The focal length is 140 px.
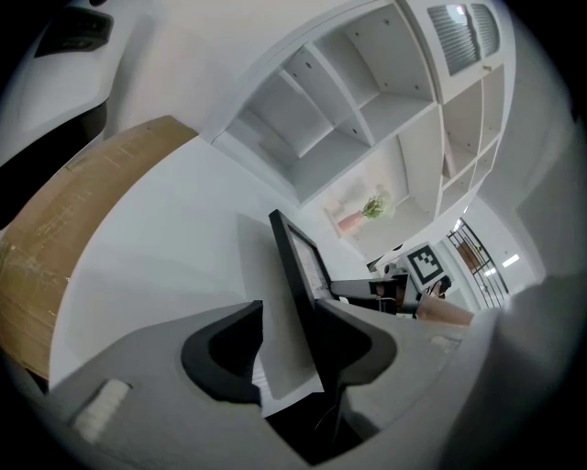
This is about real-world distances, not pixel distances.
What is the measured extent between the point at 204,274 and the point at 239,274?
3.6cm

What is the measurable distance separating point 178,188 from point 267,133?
405mm

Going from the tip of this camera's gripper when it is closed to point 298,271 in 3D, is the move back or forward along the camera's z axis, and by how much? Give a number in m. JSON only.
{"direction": "forward", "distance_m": 0.024}

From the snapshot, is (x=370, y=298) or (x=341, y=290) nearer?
(x=370, y=298)

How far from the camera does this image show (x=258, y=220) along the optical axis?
8.13 inches

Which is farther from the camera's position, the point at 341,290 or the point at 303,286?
the point at 341,290

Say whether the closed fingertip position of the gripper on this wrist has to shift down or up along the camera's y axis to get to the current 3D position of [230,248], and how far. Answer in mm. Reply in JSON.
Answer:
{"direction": "up", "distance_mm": 38}

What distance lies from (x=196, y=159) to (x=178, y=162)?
3.5cm

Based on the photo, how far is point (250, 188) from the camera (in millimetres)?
243

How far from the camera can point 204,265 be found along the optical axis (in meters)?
0.107

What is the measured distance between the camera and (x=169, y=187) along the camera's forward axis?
0.113 metres

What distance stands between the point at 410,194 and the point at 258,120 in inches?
38.37

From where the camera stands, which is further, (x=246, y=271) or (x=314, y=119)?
(x=314, y=119)

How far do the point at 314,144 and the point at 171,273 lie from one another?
0.548 meters

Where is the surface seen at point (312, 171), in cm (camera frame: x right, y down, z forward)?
(6.3, -18.9, 39.6)

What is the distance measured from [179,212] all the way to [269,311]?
13.3 cm

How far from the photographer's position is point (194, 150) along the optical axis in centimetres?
17.4

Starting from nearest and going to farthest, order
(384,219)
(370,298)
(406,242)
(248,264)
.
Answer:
(248,264), (370,298), (384,219), (406,242)

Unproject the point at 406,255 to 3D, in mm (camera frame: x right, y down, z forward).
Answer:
(179, 34, 178)

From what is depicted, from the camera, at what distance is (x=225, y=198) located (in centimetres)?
17.5

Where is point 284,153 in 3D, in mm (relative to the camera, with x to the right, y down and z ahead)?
(-25, -294, 468)

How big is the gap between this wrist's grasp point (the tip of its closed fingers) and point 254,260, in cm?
7.3

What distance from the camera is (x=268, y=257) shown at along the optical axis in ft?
0.583

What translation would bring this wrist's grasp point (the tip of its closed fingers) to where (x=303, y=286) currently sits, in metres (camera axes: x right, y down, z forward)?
(0.003, -0.003, 0.016)

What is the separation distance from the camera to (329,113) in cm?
32.6

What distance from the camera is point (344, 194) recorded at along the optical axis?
684 millimetres

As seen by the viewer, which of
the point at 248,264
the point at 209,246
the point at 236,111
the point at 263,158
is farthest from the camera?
the point at 263,158
